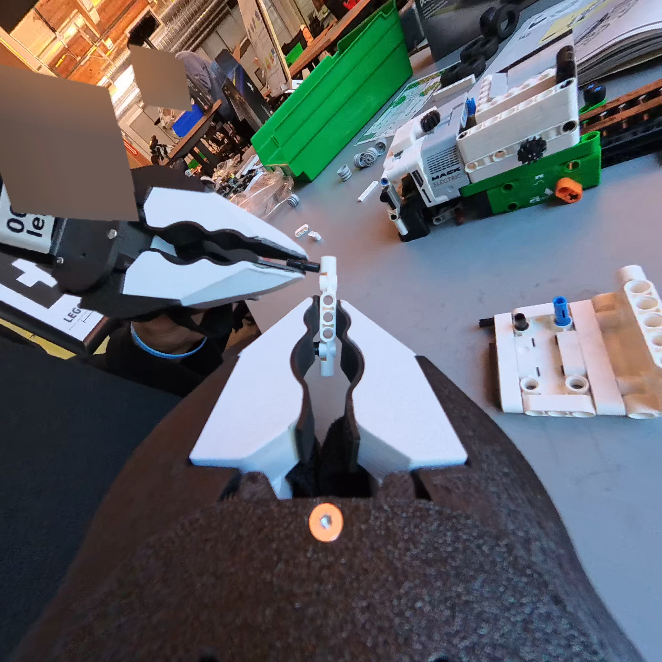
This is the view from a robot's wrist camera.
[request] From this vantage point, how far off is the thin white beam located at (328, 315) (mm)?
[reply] That's 128 millimeters.
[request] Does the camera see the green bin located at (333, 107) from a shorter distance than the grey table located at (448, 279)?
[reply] no
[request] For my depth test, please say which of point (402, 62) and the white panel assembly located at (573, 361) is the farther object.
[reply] Point (402, 62) lies farther out.
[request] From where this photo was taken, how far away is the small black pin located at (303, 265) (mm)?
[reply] Somewhere near 136 millimeters.
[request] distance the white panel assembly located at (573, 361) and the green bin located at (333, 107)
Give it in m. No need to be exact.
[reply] Roughly 0.53 meters.
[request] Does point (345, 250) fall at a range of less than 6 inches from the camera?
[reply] no
